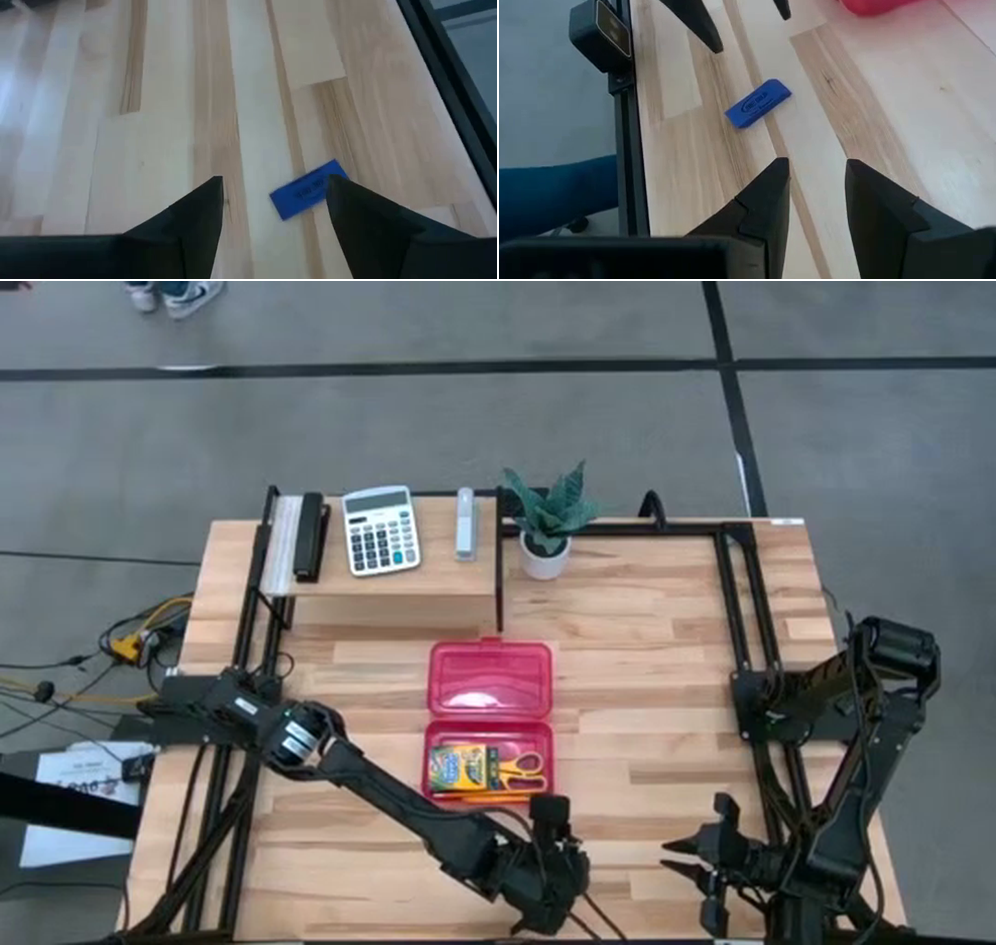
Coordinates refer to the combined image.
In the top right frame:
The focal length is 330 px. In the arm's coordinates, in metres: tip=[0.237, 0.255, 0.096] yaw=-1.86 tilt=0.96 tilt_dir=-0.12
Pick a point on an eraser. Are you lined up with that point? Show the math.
Eraser: pixel (758, 103)
Where the gripper would land if it went straight down: (842, 240)
Offset right in the picture ≈ -0.053 m
Offset up in the picture ≈ 0.102 m
Picture right, in the arm's axes = (cos(yaw), sin(yaw)) = (cos(-1.86), sin(-1.86)) = (-0.285, -0.958)
Picture up, in the arm's axes = (-sin(yaw), cos(yaw)) = (0.958, -0.285)
Move = offset right * picture right + offset up * picture up = -0.053 * (-0.285, -0.958) + 0.102 * (0.958, -0.285) = (0.113, 0.022) m
Target = tip + move = (0.237, 0.255) + (0.113, 0.022) = (0.350, 0.277) m
Distance to move = sqrt(0.113^2 + 0.022^2) = 0.115 m
Lined up (within 0.02 m)? 0.115 >= 0.02, so no
